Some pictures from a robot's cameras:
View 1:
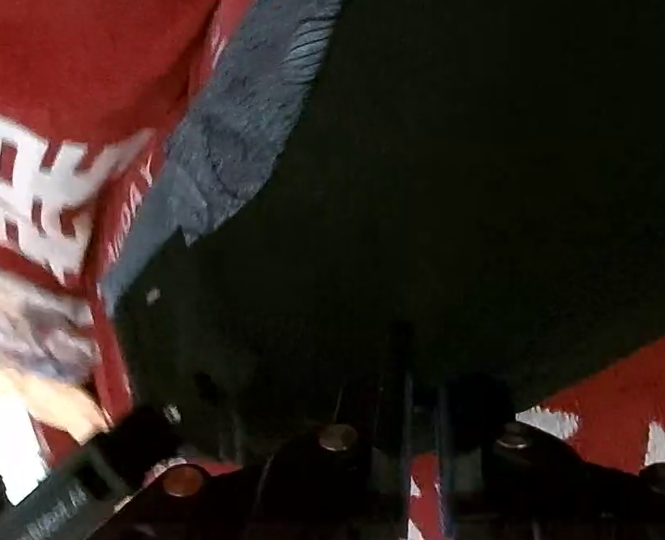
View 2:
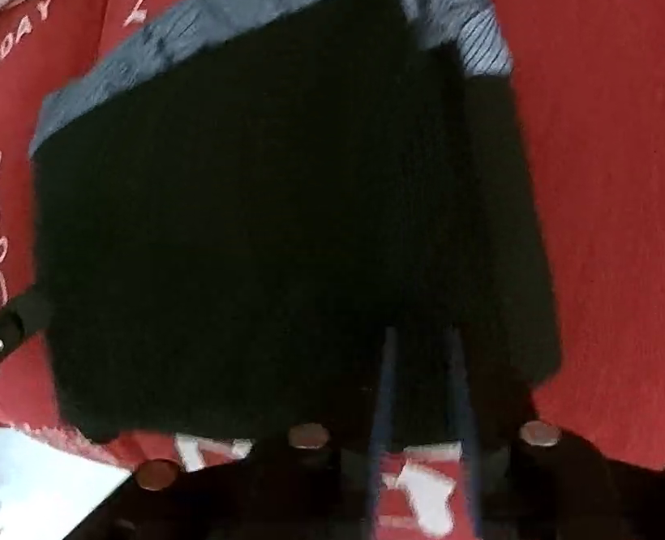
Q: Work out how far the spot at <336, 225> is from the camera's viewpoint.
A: It's roughly 15cm from the lens.
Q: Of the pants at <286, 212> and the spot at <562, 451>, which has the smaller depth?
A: Should be the spot at <562, 451>.
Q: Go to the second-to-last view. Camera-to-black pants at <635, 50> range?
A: Roughly 9cm.
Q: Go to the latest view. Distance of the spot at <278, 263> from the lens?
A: 16cm or so.
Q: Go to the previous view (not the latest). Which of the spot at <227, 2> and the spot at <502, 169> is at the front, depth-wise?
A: the spot at <502, 169>
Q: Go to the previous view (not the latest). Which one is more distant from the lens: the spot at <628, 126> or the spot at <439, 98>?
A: Looks like the spot at <439, 98>.
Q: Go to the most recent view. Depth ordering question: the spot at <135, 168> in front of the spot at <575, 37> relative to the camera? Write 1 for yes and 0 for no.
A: 0
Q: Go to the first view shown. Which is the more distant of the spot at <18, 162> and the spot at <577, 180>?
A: It's the spot at <18, 162>.
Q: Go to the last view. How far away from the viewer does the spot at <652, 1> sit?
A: Approximately 16cm.
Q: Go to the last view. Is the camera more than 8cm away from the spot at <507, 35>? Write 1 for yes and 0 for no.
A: 1
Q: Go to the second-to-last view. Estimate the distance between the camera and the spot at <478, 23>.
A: Estimated at 11cm.
